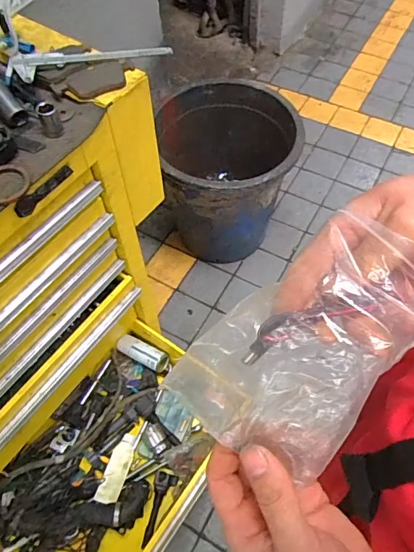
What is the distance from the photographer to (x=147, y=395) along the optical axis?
3.864 feet

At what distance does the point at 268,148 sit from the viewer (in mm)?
1620

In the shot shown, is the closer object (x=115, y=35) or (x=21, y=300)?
(x=21, y=300)

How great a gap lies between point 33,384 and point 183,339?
75.1 cm

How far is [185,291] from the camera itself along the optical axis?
5.397 ft

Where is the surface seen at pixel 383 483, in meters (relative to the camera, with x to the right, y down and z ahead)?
(0.151, 0.178, 0.372)

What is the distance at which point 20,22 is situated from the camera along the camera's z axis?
69.6 centimetres

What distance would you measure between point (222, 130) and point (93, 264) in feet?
3.213

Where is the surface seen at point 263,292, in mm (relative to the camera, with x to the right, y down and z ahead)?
(42, 12, 318)

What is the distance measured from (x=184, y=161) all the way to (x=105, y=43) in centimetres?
50.2

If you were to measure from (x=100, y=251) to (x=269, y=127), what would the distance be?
98.7 cm

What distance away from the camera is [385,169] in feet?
6.413

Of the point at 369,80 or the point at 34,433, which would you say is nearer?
the point at 34,433

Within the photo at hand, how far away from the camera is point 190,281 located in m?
1.658

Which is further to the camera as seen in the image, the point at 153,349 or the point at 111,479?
the point at 153,349

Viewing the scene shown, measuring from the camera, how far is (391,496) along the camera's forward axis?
361 millimetres

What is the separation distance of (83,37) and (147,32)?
21.1cm

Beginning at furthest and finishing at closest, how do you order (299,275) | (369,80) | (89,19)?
(369,80) → (89,19) → (299,275)

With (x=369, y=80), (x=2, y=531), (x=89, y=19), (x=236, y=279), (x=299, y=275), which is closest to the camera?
(x=299, y=275)

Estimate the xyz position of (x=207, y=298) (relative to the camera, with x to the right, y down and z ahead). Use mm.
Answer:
(1, 87, 1658)

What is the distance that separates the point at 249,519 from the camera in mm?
278

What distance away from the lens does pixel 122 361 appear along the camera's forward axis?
47.57 inches

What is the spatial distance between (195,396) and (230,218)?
1.123 metres
